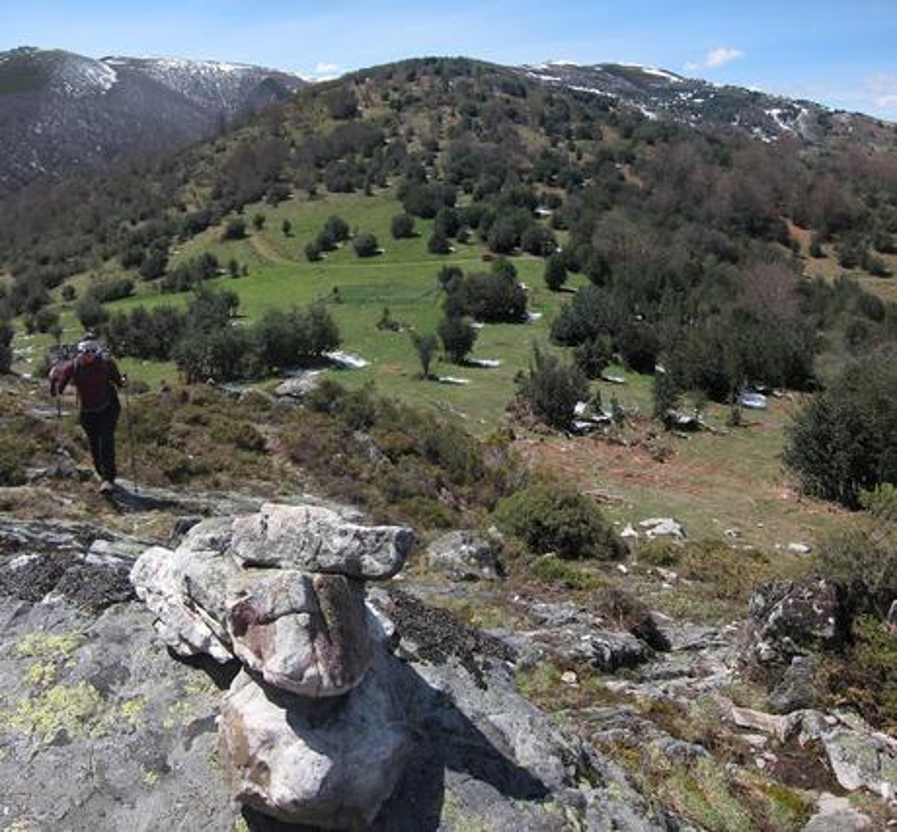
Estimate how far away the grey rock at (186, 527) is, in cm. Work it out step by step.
Opposite edges: (171, 541), (197, 516)
Actual size: about 38.9 cm
Size in pixels = sqrt((197 - 171)^2 + (541 - 516)^2) = 36 px
Focal length: about 920 px
Depth = focal length * actual size / size in pixels = 920 * 38.9 / 36 = 994.1 cm
